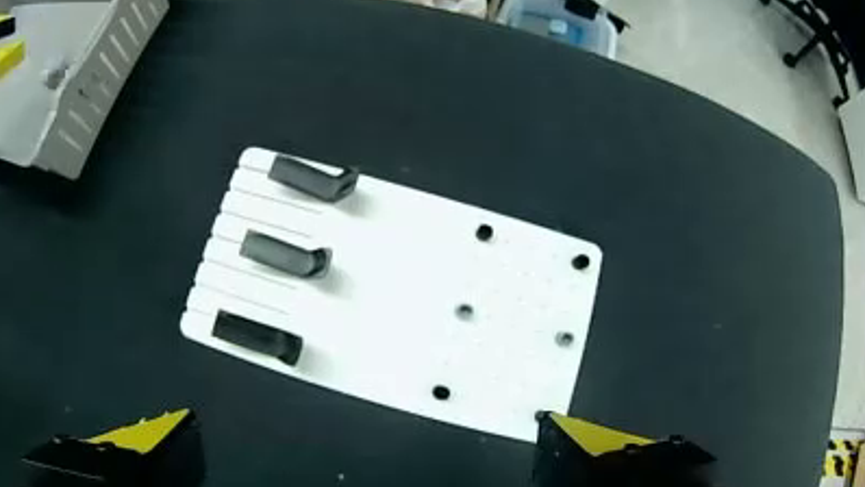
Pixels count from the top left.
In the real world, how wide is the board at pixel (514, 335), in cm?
~16.0 centimeters.
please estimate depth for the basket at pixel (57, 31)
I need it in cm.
~42.0 centimeters.
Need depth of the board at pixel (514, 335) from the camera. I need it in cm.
~32.1 centimeters.
